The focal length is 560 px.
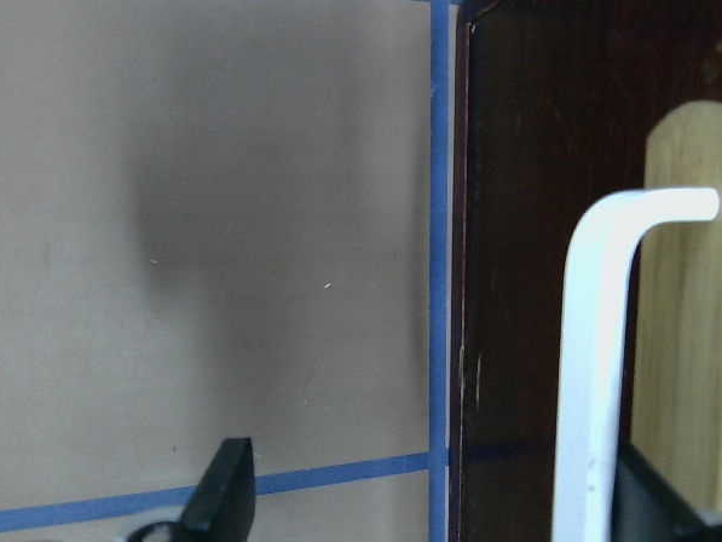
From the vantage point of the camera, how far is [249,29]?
25.4 cm

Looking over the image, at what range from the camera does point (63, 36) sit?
23.3 cm

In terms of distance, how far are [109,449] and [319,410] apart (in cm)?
9.7

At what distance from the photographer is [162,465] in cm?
26.2

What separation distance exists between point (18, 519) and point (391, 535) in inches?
6.98

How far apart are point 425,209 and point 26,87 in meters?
0.184

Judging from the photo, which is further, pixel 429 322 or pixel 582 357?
pixel 429 322

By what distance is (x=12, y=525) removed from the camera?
24.6cm

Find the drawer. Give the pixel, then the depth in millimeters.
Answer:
(532, 223), 225 millimeters

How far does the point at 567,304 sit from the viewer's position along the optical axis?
0.460 ft

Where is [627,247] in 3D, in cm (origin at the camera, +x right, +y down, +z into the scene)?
(6.3, -0.6, 13.3)

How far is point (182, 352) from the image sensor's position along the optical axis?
259 mm

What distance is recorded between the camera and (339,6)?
264 millimetres

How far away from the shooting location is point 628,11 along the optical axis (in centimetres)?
17.5

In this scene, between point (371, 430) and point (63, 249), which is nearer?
point (63, 249)

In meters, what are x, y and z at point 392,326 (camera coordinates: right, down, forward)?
(0.016, 0.028, 0.287)

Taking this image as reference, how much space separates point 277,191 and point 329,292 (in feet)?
0.179

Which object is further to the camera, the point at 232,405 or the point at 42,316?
the point at 232,405
